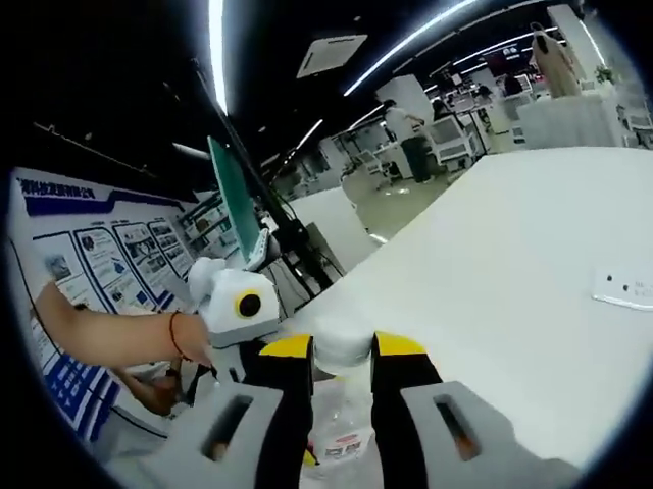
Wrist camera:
| farthest of point (450, 138) and point (368, 292) | point (450, 138) |
| estimated depth of point (451, 78) (m) | 2.1 |
| point (467, 140) depth (m) | 2.0 |
| less depth (point (511, 142) vs point (243, 71)) | point (243, 71) |
| distance camera to point (398, 160) (m) | 4.0 |
